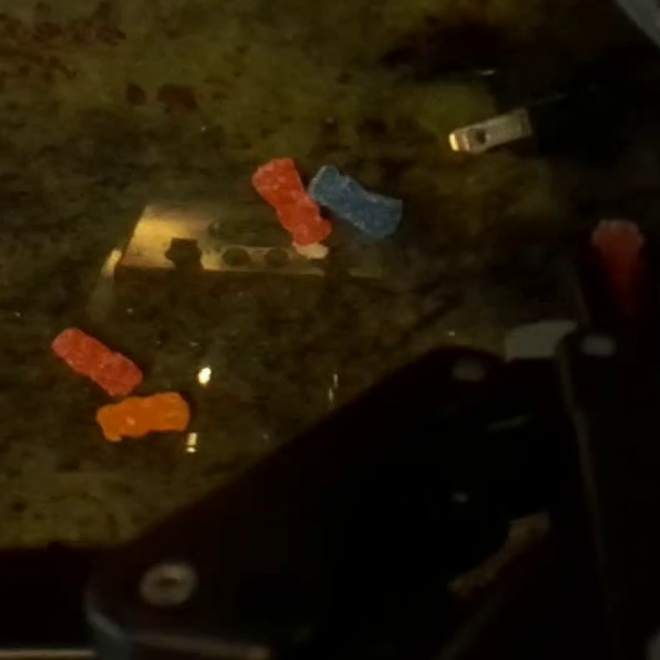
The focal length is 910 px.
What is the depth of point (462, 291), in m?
0.30
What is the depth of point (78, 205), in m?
0.27
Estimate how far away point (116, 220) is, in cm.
27.5
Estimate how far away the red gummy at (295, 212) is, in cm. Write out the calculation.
True size ≈ 2.9 cm
Edges: (267, 163), (313, 243)
Size in the image = sqrt((313 - 267)^2 + (243 - 163)^2) = 92 px
Depth = focal length * true size / size in the image = 910 * 2.9 / 92 = 28.7 cm
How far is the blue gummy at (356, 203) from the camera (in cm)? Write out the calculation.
True size ≈ 3.0 cm
Edges: (311, 180), (398, 226)
Size in the image = sqrt((398 - 311)^2 + (226 - 180)^2) = 98 px
Depth = focal length * true size / size in the image = 910 * 3.0 / 98 = 27.9 cm
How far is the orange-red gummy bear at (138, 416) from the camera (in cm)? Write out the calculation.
True size ≈ 3.0 cm
Edges: (99, 423), (188, 408)
Size in the image = sqrt((188 - 99)^2 + (423 - 408)^2) = 90 px
Depth = focal length * true size / size in the image = 910 * 3.0 / 90 = 30.3 cm
